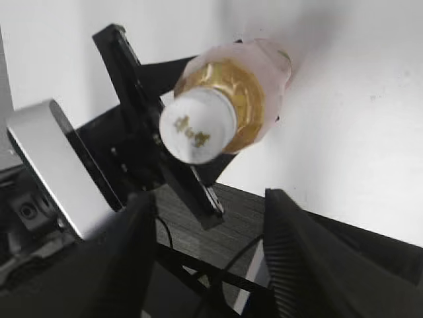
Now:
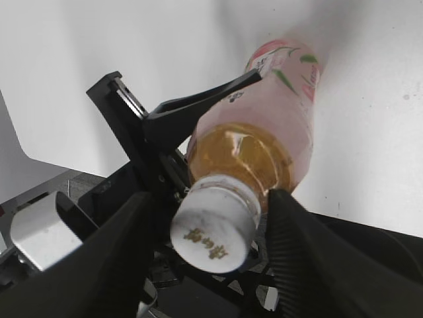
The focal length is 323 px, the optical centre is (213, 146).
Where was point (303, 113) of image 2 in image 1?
[273, 73]
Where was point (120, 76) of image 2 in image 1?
[124, 31]
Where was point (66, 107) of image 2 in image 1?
[67, 85]
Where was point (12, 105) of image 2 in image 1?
[15, 79]
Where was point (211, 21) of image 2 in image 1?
[213, 16]
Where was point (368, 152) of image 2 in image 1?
[335, 147]
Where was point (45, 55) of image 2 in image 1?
[56, 34]
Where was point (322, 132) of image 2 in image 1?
[297, 126]
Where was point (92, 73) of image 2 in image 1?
[97, 55]
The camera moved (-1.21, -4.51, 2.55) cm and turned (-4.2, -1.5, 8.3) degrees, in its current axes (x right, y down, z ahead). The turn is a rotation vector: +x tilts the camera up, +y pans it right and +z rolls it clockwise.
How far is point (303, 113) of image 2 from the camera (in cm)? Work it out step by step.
In image 1: (273, 73)
Lens distortion: small
Corrected for the turn = (273, 73) rotated by (4.2, 1.5, -8.3) degrees = (270, 39)
Shift in y = 39 − 113 = -74 px
Pixels from centre = 39 − 146 = -107 px
Depth = (focal length × move down − pixels from centre × move ahead) / shift = (323 × (-4.51) − (-107) × 2.55) / (-74) = (-1456.73 − (-272.85)) / (-74) = -1183.88 / (-74) = 16.0 cm
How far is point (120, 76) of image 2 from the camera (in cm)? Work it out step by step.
In image 1: (124, 31)
Lens distortion: small
Corrected for the turn = (124, 31) rotated by (4.2, 1.5, -8.3) degrees = (113, 19)
Shift in y = 19 − 76 = -57 px
Pixels from centre = 19 − 146 = -127 px
Depth = (focal length × move down − pixels from centre × move ahead) / shift = (323 × (-4.51) − (-127) × 2.55) / (-57) = (-1456.73 − (-323.85)) / (-57) = -1132.88 / (-57) = 19.9 cm
